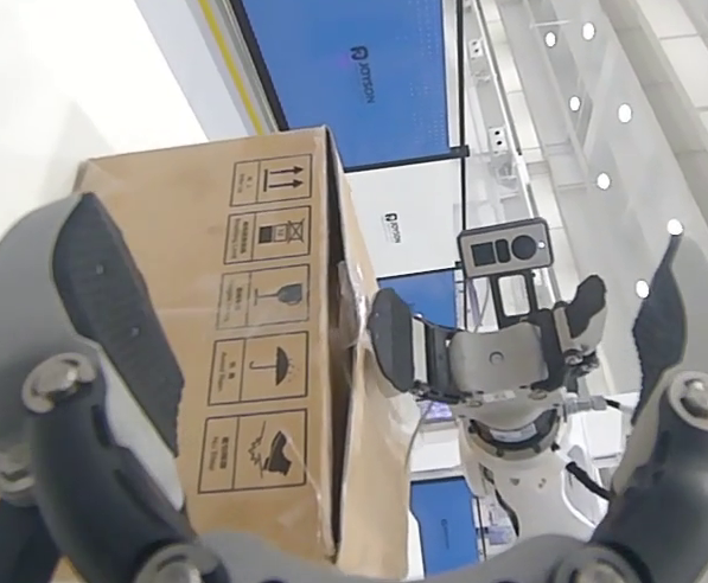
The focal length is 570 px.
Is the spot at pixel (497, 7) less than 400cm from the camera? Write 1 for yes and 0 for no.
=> 0
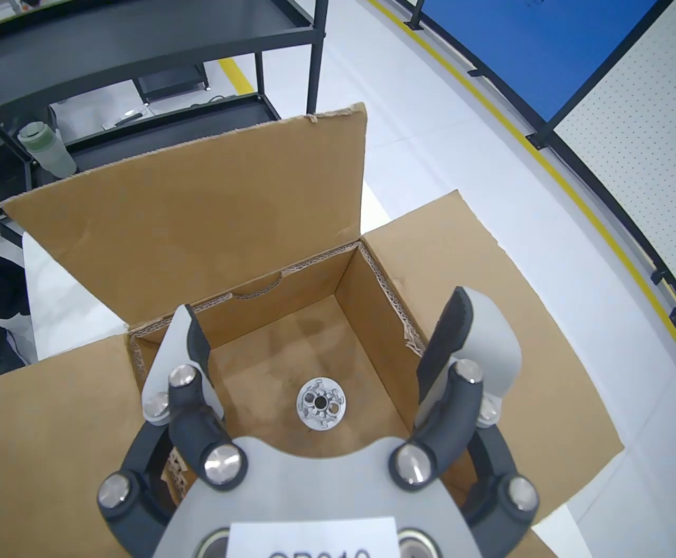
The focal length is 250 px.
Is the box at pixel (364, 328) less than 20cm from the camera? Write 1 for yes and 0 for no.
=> 0
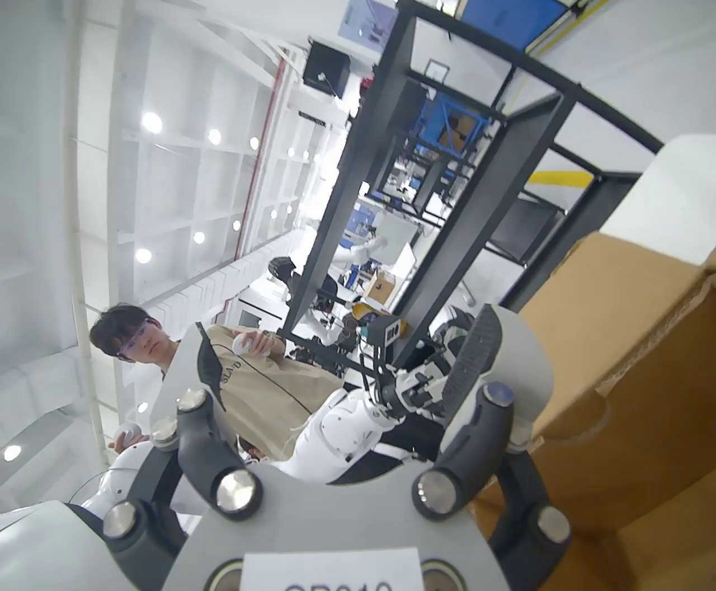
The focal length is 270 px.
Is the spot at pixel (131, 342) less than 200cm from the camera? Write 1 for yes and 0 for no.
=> 1
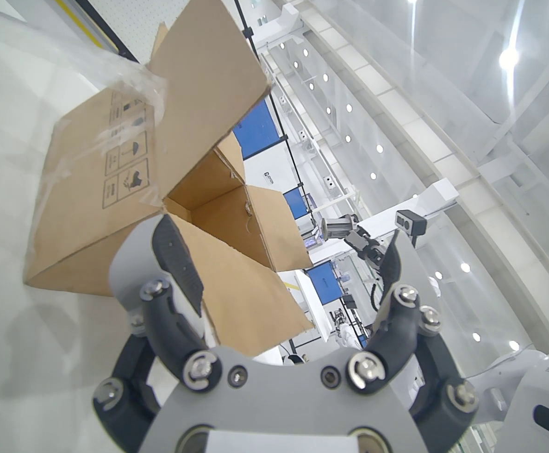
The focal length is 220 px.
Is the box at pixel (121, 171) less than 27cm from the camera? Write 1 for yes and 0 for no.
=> 1
